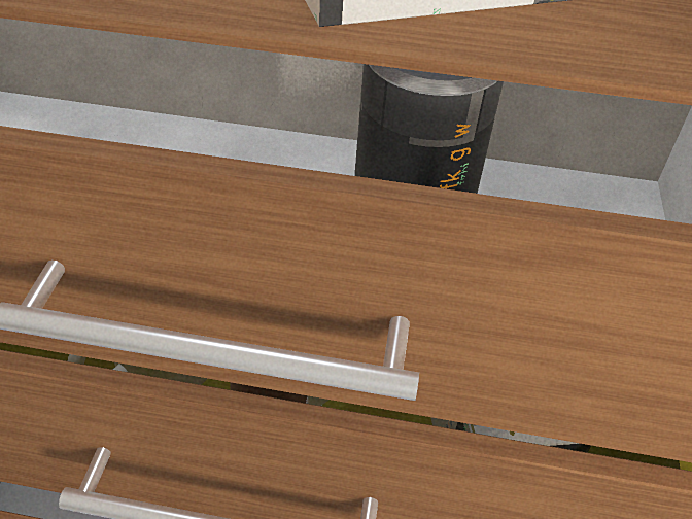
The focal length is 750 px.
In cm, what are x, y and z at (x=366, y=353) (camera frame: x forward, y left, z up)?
(32.5, -0.9, -4.1)

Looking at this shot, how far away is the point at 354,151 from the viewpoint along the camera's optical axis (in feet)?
1.602

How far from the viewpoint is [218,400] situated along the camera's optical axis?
362mm

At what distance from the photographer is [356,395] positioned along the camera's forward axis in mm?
349

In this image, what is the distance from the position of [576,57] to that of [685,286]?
11.2 cm

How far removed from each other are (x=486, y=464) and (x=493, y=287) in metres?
0.111

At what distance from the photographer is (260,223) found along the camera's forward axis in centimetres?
28.1

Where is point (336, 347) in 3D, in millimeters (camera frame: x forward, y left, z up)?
(326, 4, -38)

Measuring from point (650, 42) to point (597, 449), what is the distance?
27.8 cm

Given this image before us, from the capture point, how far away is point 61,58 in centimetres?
48.9

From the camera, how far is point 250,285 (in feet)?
1.005

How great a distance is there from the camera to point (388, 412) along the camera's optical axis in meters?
0.511

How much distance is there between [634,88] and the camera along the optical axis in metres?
0.310

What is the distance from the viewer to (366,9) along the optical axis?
33.1 cm

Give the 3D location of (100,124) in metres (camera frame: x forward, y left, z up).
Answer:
(0.495, 0.164, 0.090)
